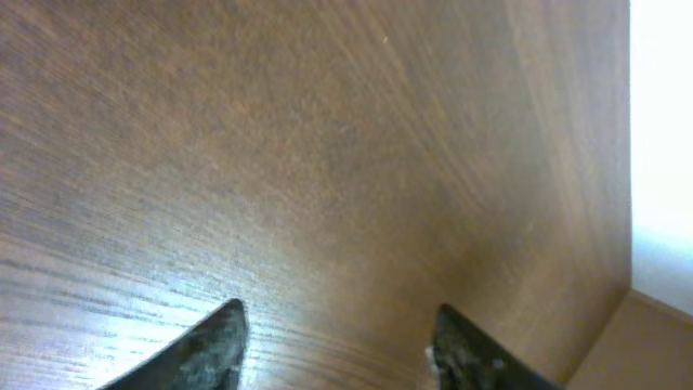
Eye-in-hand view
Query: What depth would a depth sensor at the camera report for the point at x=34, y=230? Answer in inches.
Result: Approx. 5 in.
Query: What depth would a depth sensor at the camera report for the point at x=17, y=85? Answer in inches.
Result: Approx. 4 in.
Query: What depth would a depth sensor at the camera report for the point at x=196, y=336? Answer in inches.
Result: Approx. 3 in.
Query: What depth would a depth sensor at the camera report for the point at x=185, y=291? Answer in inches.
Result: Approx. 6 in.
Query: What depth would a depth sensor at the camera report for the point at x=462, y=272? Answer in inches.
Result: Approx. 12 in.
